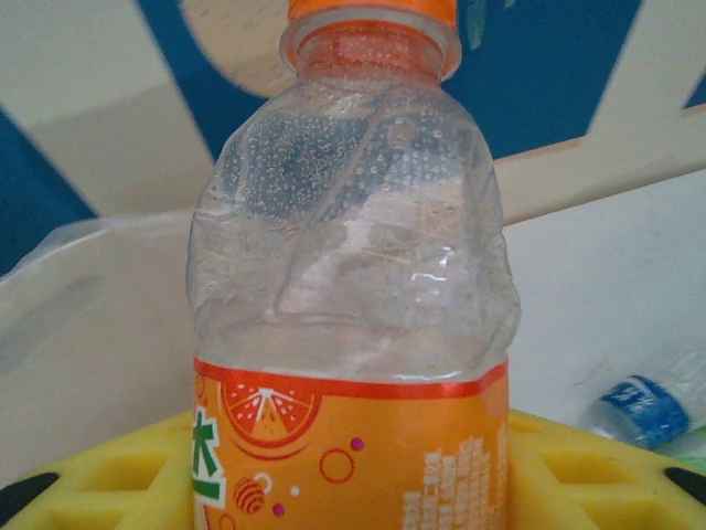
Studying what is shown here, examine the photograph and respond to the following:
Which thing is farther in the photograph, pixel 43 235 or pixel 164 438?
pixel 43 235

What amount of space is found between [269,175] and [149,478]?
54 mm

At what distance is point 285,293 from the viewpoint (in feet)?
0.209

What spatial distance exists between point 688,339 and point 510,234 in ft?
0.773

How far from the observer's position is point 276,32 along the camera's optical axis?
0.328 m

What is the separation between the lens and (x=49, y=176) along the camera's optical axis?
372 mm

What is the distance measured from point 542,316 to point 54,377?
0.493 meters

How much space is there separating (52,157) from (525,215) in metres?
0.559

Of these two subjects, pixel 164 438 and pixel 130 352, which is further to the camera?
pixel 130 352

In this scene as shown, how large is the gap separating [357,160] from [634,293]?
575mm

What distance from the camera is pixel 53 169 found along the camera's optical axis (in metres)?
0.368

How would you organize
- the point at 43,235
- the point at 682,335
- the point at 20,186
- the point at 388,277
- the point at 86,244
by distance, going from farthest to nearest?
the point at 682,335 > the point at 43,235 > the point at 20,186 > the point at 86,244 > the point at 388,277

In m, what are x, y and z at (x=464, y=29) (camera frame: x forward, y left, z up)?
(0.365, -0.094, 0.199)

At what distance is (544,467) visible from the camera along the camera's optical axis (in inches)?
2.54

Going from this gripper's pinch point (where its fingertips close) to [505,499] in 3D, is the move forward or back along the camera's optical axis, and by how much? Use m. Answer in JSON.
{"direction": "back", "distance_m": 0.027}

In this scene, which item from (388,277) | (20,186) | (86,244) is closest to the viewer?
(388,277)

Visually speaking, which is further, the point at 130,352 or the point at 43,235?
the point at 43,235

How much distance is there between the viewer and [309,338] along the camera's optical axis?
60 mm

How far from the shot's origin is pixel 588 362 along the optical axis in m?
0.489

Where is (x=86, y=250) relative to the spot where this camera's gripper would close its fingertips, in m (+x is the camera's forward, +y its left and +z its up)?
(0.175, 0.168, 0.044)

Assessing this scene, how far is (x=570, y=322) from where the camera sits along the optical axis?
1.696 feet

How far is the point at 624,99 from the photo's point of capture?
0.482 m

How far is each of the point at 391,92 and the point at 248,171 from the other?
30 mm

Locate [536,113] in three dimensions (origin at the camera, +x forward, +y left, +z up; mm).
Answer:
(463, -197, 162)

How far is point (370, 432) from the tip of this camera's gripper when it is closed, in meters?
0.041

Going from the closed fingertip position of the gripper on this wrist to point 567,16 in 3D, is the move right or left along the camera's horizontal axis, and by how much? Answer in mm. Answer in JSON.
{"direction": "right", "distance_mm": 188}

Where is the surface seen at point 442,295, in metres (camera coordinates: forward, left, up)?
(0.066, -0.014, -0.005)
